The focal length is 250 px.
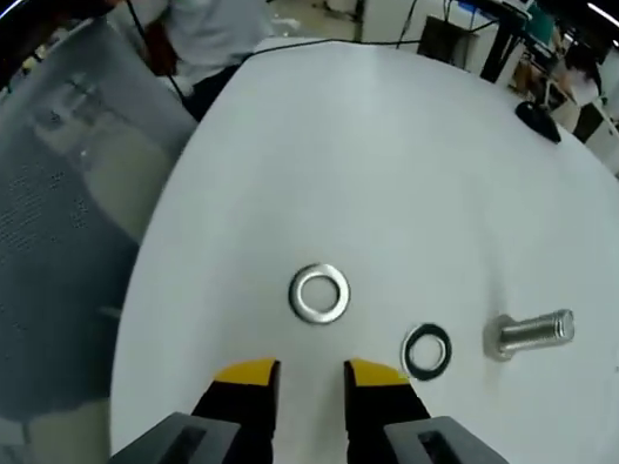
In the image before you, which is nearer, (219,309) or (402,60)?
(219,309)

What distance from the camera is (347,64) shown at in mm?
267

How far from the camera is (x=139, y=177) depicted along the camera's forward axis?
18.1cm

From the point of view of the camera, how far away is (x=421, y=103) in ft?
0.756

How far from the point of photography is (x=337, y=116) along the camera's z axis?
0.213m

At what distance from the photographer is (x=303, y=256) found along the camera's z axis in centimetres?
15.2

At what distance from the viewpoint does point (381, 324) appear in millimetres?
133

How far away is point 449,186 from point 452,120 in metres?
0.105

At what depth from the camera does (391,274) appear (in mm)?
147

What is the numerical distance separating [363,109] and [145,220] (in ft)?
0.744

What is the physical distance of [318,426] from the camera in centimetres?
10.7

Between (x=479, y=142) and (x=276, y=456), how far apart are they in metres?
0.320

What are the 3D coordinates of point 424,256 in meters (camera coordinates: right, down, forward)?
(0.076, 0.015, 0.152)

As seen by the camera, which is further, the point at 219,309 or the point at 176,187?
the point at 176,187

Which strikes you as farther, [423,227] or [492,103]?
[492,103]

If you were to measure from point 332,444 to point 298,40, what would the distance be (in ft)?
1.558

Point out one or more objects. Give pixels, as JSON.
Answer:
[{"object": "bolt", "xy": [530, 333]}]

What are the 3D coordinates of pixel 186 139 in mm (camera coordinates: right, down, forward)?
(-122, -96, 217)
